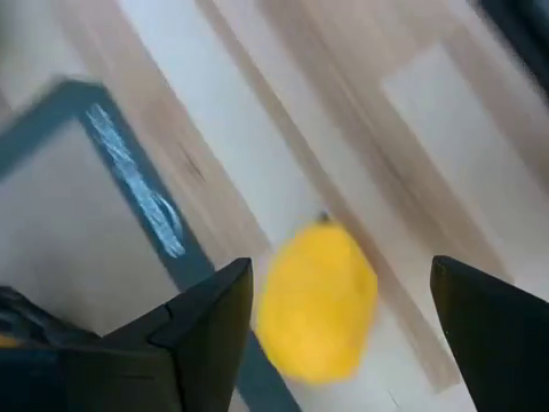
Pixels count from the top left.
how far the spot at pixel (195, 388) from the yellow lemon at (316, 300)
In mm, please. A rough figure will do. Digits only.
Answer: 72
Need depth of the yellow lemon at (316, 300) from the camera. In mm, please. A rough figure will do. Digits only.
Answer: 133
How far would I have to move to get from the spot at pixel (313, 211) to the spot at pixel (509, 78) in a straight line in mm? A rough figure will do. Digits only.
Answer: 107
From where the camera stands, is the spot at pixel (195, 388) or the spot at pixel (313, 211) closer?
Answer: spot at pixel (195, 388)
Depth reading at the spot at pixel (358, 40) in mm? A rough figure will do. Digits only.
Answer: 175
